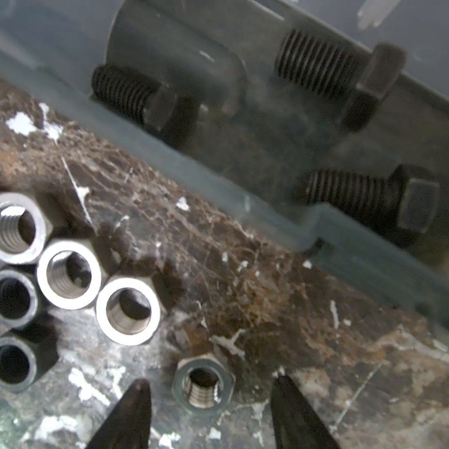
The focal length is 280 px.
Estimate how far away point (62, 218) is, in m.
0.10
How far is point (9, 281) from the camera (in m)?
0.10
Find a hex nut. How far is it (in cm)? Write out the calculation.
Pixel: (22, 356)
Opposite edges: (5, 333), (39, 378)
Size in the image = sqrt((39 - 5)**2 + (378 - 333)**2) = 56 px
Physical size ~ 2.0 cm
Distance = focal length * physical size / size in the image = 280 * 2.0 / 56 = 10.0 cm
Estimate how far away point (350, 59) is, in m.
0.08
